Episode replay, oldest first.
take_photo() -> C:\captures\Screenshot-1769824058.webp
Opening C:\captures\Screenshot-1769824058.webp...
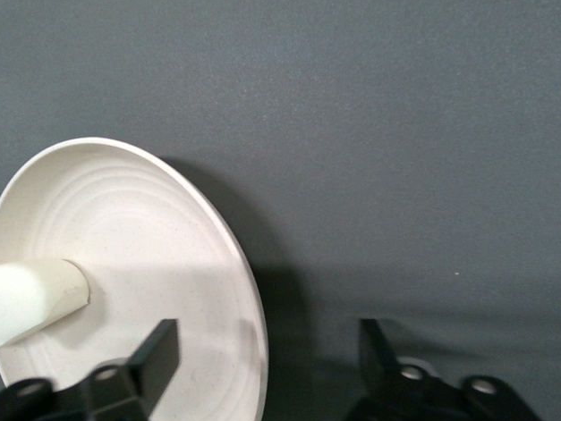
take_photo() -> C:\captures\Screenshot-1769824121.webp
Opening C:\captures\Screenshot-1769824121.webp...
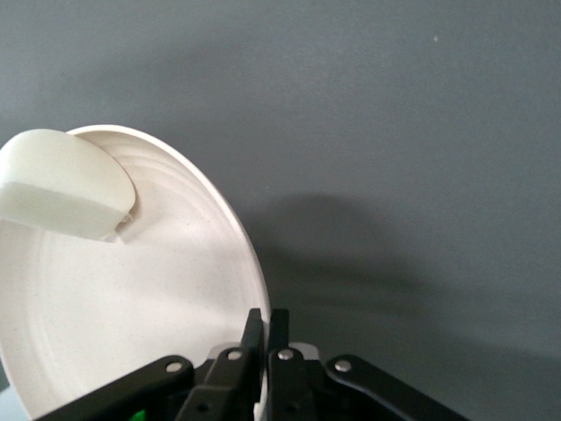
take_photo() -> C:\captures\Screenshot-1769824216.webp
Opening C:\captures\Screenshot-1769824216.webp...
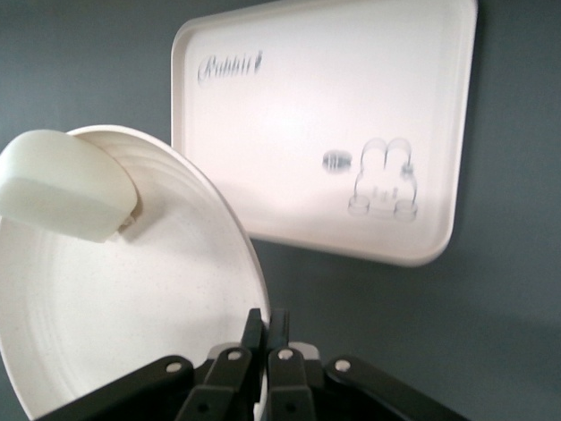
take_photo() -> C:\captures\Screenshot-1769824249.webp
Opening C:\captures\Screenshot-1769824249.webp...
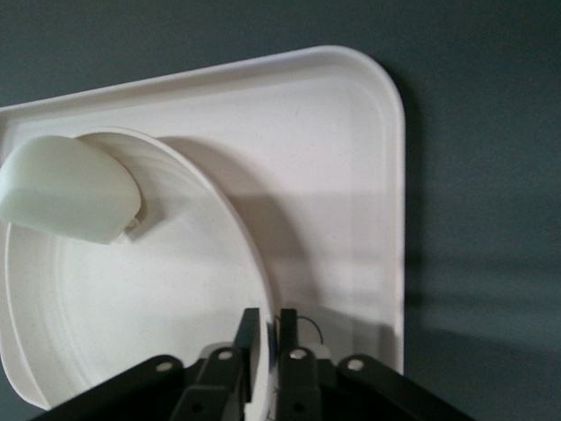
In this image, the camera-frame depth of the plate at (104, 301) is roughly 8.6 inches.
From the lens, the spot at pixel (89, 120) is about 8.6 inches away.
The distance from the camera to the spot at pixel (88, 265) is 8.8 inches.
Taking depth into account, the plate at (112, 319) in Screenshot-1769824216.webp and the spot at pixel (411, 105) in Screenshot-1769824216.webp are 10.4 inches apart.
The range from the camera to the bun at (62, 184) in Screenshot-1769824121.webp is 6.4 inches.
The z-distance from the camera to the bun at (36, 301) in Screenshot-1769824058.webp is 7.5 inches.
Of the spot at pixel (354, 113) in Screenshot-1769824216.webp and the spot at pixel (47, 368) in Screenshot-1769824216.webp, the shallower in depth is the spot at pixel (47, 368) in Screenshot-1769824216.webp.
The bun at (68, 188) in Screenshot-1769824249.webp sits 6.4 inches from the camera.
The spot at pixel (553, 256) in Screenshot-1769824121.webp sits 7.5 inches from the camera.
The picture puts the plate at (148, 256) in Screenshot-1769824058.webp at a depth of 7.7 inches.
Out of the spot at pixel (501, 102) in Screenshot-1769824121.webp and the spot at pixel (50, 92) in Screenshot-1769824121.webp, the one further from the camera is the spot at pixel (50, 92) in Screenshot-1769824121.webp.
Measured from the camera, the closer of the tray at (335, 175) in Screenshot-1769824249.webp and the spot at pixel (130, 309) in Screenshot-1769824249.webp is the tray at (335, 175) in Screenshot-1769824249.webp.
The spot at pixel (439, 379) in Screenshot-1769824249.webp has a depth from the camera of 5.7 inches.
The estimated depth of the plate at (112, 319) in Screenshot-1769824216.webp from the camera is 8.3 inches.
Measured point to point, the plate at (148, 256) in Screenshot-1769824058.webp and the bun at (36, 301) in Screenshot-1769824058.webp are 2.6 inches apart.
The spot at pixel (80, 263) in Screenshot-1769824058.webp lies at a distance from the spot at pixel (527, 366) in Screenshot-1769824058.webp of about 9.3 inches.
